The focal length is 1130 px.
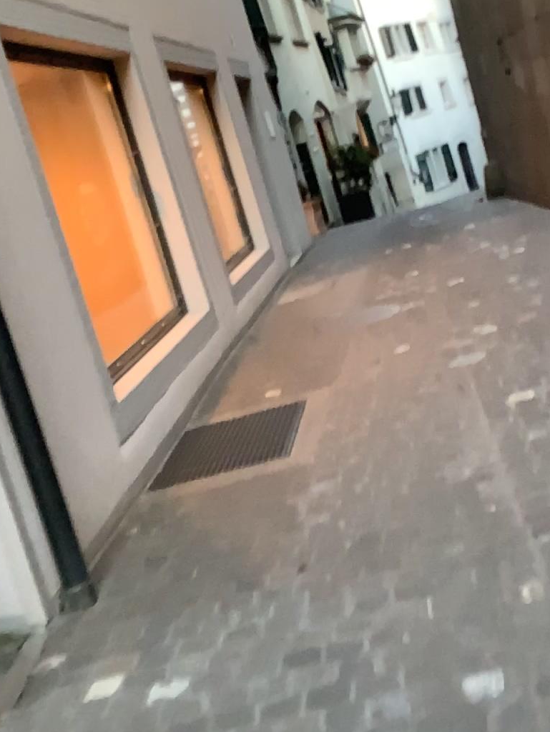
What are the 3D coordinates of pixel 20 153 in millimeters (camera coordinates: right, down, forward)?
(-1018, -851, 4482)

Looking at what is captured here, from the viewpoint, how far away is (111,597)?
12.5 ft

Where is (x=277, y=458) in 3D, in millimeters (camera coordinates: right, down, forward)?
(13, 389, 4890)

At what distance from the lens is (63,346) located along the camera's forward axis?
4514 millimetres

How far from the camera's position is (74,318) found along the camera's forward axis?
4.66 metres

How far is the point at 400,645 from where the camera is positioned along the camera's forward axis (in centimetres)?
290

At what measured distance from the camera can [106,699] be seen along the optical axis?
10.1ft

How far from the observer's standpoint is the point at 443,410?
482cm

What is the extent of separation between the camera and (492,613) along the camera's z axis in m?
2.92

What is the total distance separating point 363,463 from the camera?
14.6ft

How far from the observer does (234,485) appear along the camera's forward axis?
468 centimetres
